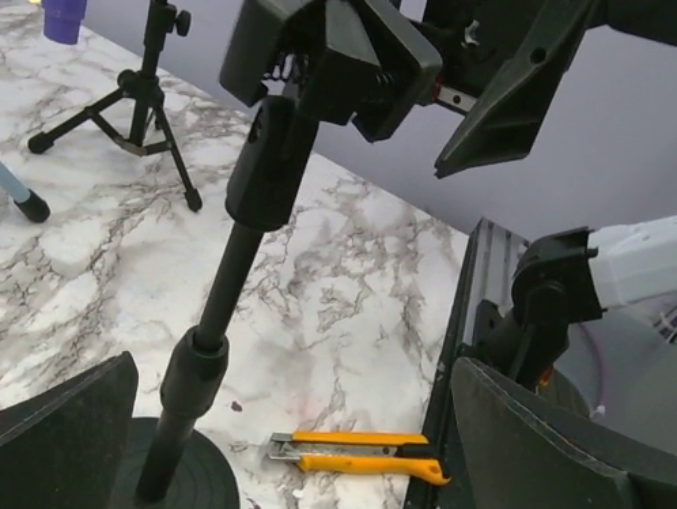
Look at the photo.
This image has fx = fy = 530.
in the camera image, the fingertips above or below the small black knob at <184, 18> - Below.
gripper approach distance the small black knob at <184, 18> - 42 centimeters.
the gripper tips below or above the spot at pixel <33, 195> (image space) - Below.
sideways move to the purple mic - Left: 19 centimeters.
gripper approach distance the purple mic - 35 centimeters.
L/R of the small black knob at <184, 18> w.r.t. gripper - Left.
